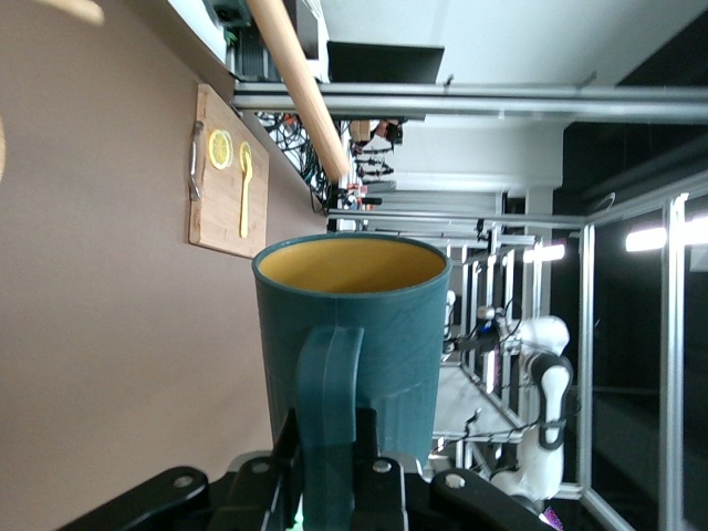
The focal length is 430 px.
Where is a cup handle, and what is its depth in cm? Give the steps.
Position in the image: (328, 362)
Edge pixels: (299, 427), (355, 430)
Span in the image = √((355 − 299)² + (430 − 427)²) = 56 px
Physical span ≈ 1.6 cm
Distance = focal length × physical span ÷ span in the image = 430 × 1.6 ÷ 56 = 12.3 cm
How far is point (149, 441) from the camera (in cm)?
53.7
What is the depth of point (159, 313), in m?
0.55
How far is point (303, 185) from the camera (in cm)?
139.0
